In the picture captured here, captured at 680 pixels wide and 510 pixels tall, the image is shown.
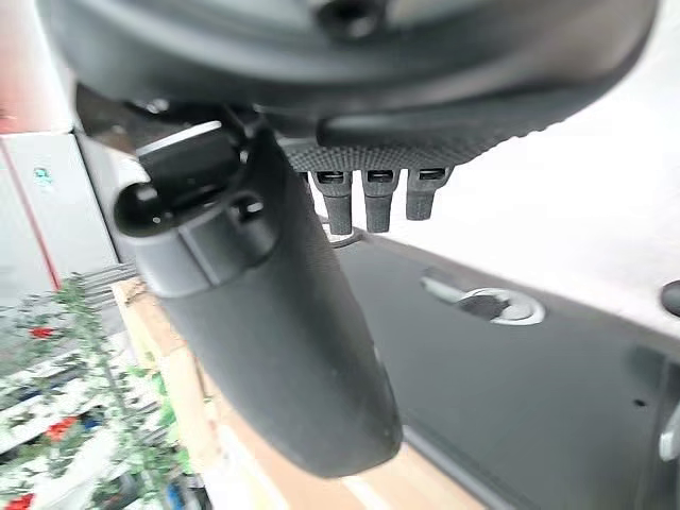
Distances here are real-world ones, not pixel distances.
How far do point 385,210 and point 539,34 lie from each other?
14.8cm

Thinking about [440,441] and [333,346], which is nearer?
[333,346]

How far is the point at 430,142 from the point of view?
0.065 meters

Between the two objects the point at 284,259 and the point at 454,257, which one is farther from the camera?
the point at 454,257

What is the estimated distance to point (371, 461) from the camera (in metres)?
0.088

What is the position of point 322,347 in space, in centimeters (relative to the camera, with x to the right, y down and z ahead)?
(-0.3, 1.7, 6.5)

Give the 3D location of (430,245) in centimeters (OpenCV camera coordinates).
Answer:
(20.7, -4.3, 72.7)

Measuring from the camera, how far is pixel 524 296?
599 mm

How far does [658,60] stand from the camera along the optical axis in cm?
39.6

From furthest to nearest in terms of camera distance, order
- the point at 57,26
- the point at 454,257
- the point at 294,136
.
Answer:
the point at 454,257 → the point at 294,136 → the point at 57,26

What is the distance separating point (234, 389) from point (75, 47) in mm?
60

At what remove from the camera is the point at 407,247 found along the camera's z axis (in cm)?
77.5

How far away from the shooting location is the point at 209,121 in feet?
0.163

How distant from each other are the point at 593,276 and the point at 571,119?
0.250 metres

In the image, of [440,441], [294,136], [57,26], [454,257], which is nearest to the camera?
[57,26]

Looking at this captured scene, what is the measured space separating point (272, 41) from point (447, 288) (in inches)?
25.27

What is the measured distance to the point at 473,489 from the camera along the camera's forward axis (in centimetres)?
32.3

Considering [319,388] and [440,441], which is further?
[440,441]

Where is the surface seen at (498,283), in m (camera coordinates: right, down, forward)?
(0.316, 0.036, 0.638)

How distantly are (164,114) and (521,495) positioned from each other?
40.6cm

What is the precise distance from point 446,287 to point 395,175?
0.532 meters

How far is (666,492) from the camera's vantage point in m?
0.295

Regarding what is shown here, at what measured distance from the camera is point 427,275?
2.243 ft
